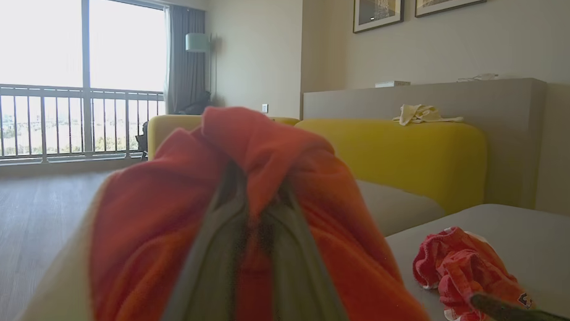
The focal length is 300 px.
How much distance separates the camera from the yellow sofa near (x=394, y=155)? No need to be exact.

Depth: 1.5m.

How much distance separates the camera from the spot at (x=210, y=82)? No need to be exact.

Depth: 3.6m.

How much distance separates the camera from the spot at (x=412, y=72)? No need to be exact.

Depth: 2.0m.

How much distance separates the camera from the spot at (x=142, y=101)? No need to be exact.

Depth: 3.4m.

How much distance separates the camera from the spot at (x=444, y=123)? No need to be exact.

Depth: 1.4m.

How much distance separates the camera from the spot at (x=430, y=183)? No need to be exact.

Depth: 1.3m.

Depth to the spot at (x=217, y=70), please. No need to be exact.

I'd estimate 3.5m.

